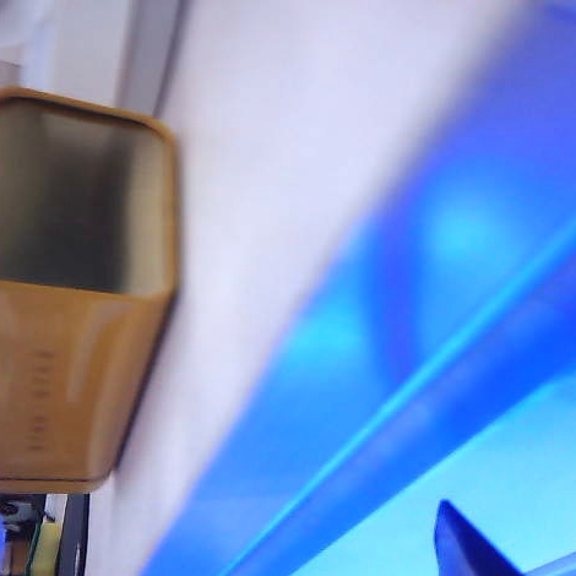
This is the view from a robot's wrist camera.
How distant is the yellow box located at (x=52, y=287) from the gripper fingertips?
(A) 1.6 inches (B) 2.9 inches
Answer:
B
